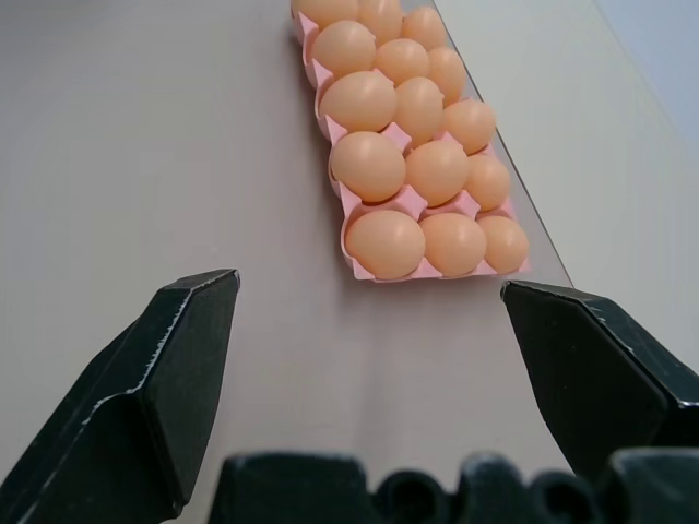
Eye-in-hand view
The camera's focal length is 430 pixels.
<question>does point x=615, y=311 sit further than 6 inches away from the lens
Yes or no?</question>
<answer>No</answer>
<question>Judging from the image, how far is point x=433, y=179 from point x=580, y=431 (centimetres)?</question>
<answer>20.8 centimetres</answer>
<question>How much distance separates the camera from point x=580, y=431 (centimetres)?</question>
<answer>7.4 centimetres</answer>
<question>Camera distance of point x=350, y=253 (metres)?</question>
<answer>0.237 metres</answer>
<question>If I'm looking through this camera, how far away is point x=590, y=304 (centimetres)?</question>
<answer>7.2 centimetres</answer>
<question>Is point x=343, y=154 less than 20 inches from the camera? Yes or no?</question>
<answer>Yes</answer>
